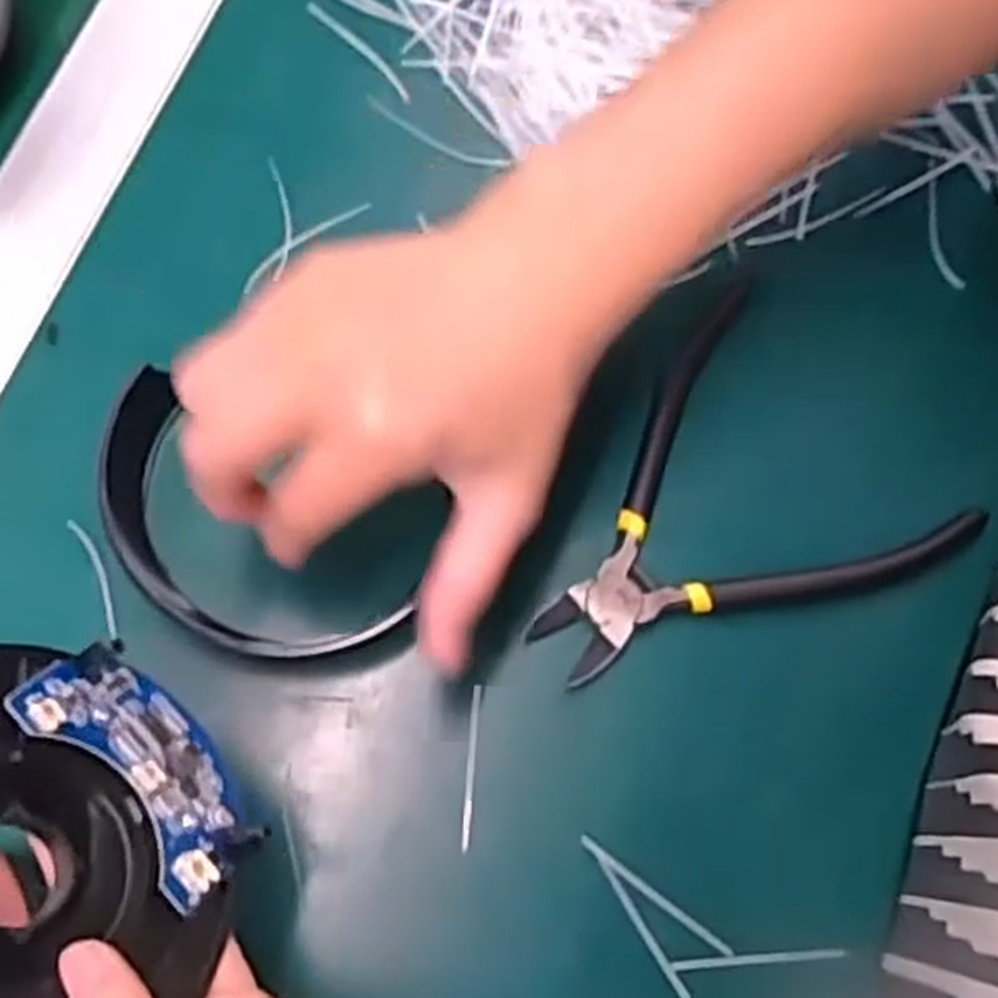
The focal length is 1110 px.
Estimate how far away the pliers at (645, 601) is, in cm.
36.6
